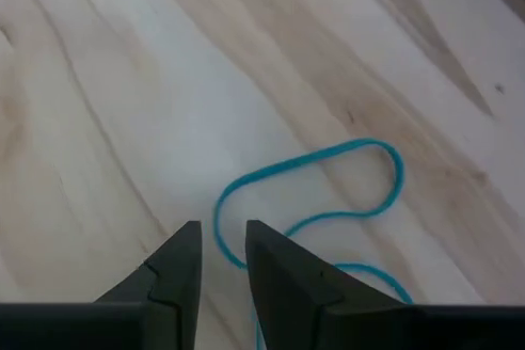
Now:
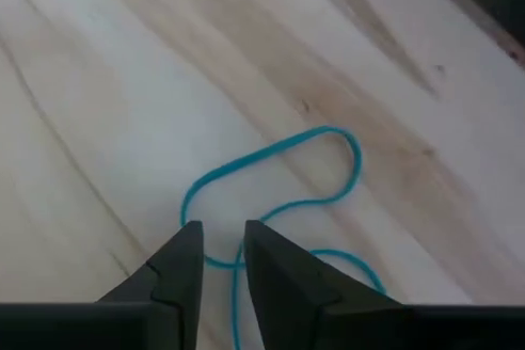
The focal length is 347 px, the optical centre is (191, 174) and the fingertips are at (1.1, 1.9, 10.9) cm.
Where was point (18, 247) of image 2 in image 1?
[53, 229]
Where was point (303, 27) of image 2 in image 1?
[356, 37]
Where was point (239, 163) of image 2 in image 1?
[277, 168]
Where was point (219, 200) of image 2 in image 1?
[253, 202]
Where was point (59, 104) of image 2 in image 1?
[105, 97]
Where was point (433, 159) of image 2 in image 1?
[484, 184]
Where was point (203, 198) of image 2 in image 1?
[238, 199]
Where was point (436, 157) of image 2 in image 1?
[487, 182]
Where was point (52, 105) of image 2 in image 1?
[99, 98]
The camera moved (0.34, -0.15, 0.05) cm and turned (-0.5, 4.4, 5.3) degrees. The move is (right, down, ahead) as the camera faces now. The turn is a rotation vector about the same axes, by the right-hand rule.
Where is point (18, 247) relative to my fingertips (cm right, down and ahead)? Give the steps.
Same point in image 1: (53, 229)
Lens distortion: small
Corrected for the turn = (53, 229) rotated by (0.5, -4.4, -5.3) degrees = (27, 242)
Disparity in x = 27 − 18 = 9 px, too small to triangulate
Estimated depth ≈ 12.3 cm
Right of the camera = (x − centre x) × depth / focal length = (18 − 191) × 12.3 / 347 = -6.1 cm
Down from the camera = (y − centre y) × depth / focal length = (247 − 174) × 12.3 / 347 = 2.6 cm
From the fingertips = (right, down, depth) − fingertips = (-6.1, 2.6, 12.3) − (1.1, 1.9, 10.9) = (-7.2, 0.7, 1.4) cm
Between the fingers? no
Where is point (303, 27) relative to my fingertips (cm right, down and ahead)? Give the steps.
Same point in image 1: (356, 37)
Lens distortion: small
Corrected for the turn = (356, 37) rotated by (0.5, -4.4, -5.3) degrees = (312, 25)
Disparity in x = 312 − 303 = 9 px, too small to triangulate
Estimated depth ≈ 14.5 cm
Right of the camera = (x − centre x) × depth / focal length = (303 − 191) × 14.5 / 347 = 4.7 cm
Down from the camera = (y − centre y) × depth / focal length = (27 − 174) × 14.5 / 347 = -6.1 cm
From the fingertips = (right, down, depth) − fingertips = (4.7, -6.1, 14.5) − (1.1, 1.9, 10.9) = (3.6, -8.0, 3.6) cm
Between the fingers? no
